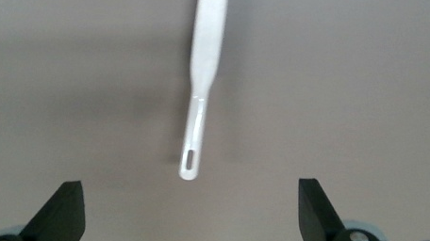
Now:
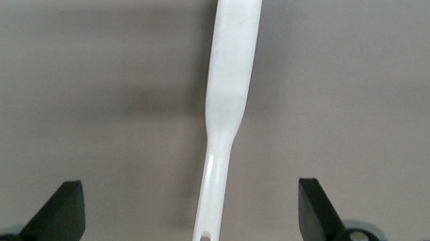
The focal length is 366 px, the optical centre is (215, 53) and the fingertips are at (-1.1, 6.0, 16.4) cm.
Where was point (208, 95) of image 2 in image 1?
[192, 56]
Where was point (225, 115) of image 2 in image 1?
[205, 69]
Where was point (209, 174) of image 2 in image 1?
[193, 108]
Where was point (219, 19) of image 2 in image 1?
[199, 6]
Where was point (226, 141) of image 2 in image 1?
[206, 86]
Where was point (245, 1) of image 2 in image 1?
out of view
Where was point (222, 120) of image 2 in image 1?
[202, 73]
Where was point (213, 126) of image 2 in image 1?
[196, 76]
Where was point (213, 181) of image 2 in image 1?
[196, 114]
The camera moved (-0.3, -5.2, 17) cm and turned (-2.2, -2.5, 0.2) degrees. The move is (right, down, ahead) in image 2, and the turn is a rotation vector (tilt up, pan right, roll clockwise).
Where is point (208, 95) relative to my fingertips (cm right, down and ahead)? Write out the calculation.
Match in image 1: (192, 56)
Lens distortion: small
With the camera's turn undone = (192, 56) rotated by (2.2, 2.5, -0.2) degrees = (208, 42)
Disparity in y = 42 - 95 = -53 px
Pixels from centre = 42 - 53 = -11 px
Depth = (focal length * move down - pixels from centre * move ahead) / disparity = (366 * (-5.2) - (-11) * 17) / (-53) = (-1903.2 - (-187)) / (-53) = -1716.2 / (-53) = 32.4 cm
Right of the camera = (x - centre x) * depth / focal length = (208 - 215) * 32.4 / 366 = -0.6 cm
Down from the camera = (y - centre y) * depth / focal length = (95 - 53) * 32.4 / 366 = 3.7 cm
Offset = (right, down, depth) - fingertips = (-0.6, 3.7, 32.4) - (-1.1, 6.0, 16.4) = (0.5, -2.3, 16.0) cm
Would the fingertips close on that exact spot? no
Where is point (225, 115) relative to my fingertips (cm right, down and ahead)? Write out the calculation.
Match in image 1: (205, 69)
Lens distortion: small
With the camera's turn undone = (205, 69) rotated by (2.2, 2.5, -0.2) degrees = (221, 55)
Disparity in y = 55 - 115 = -60 px
Pixels from centre = 55 - 53 = 2 px
Depth = (focal length * move down - pixels from centre * move ahead) / disparity = (366 * (-5.2) - 2 * 17) / (-60) = (-1903.2 - 34) / (-60) = -1937.2 / (-60) = 32.3 cm
Right of the camera = (x - centre x) * depth / focal length = (225 - 215) * 32.3 / 366 = 0.9 cm
Down from the camera = (y - centre y) * depth / focal length = (115 - 53) * 32.3 / 366 = 5.5 cm
Offset = (right, down, depth) - fingertips = (0.9, 5.5, 32.3) - (-1.1, 6.0, 16.4) = (2.0, -0.5, 15.9) cm
Would the fingertips close on that exact spot? no
